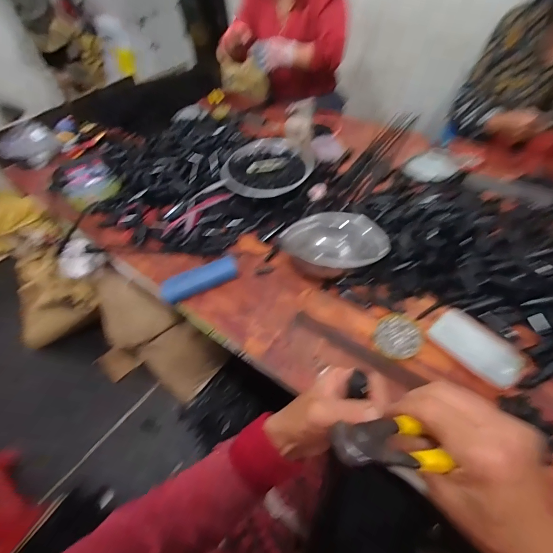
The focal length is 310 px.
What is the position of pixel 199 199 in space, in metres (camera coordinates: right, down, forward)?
(-0.202, -0.203, 0.826)

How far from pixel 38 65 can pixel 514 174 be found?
275.0 centimetres

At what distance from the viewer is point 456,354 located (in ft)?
1.763

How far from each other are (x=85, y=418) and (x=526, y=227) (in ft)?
5.195

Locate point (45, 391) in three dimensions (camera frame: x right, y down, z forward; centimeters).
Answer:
(-121.1, 60.3, 164.2)

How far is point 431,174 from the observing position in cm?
85.7

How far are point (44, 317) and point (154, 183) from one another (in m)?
0.823

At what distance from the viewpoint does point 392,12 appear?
5.306 ft

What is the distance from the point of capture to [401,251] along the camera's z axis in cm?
66.1

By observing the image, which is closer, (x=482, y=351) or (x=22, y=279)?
(x=482, y=351)

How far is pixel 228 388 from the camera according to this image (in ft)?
3.763

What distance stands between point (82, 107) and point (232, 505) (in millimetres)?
1410

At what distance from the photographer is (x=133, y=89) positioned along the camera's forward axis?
136.0 cm

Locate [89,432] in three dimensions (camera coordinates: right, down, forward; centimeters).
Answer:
(-73.3, 61.2, 122.8)

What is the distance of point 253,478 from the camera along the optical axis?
33.4cm

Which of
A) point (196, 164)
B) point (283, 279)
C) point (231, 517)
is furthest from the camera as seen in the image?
point (196, 164)

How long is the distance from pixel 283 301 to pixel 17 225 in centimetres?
218.8

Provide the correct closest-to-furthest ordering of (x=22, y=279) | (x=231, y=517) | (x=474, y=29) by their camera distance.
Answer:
(x=231, y=517) < (x=22, y=279) < (x=474, y=29)

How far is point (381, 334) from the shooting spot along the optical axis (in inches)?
22.71

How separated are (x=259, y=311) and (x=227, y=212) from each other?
306 millimetres

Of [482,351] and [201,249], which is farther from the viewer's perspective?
[201,249]

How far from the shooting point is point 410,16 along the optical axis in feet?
5.200
